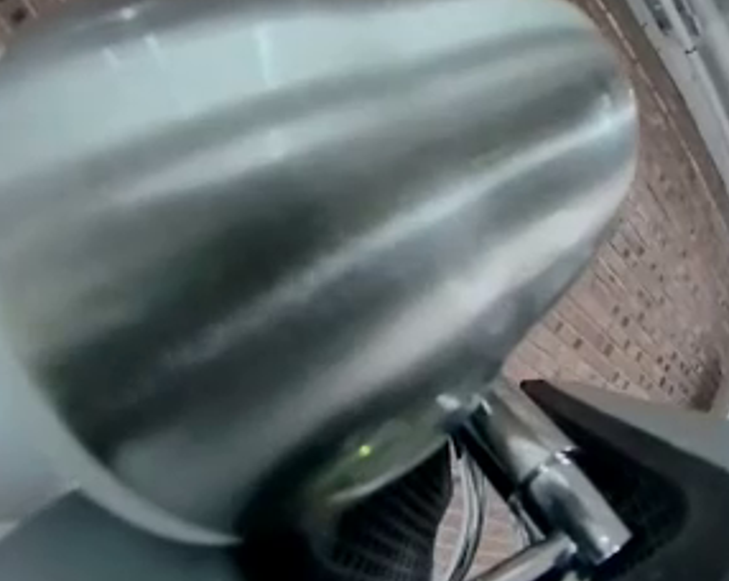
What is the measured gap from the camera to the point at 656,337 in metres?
1.275

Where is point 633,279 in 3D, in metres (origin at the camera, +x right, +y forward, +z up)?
(0.943, 1.162, 0.002)

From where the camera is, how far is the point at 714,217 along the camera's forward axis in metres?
1.298

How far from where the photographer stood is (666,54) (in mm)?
1001

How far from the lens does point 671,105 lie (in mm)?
1080

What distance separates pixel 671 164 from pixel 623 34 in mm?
565

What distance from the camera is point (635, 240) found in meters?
1.132

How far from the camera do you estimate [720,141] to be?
3.705 feet

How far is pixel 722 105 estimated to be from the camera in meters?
0.970

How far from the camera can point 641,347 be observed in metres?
1.253

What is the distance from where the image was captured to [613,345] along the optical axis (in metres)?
1.192

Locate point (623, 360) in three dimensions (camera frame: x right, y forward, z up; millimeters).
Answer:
(918, 1224, -304)

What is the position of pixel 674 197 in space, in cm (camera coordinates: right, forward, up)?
(121.2, 116.8, 32.4)
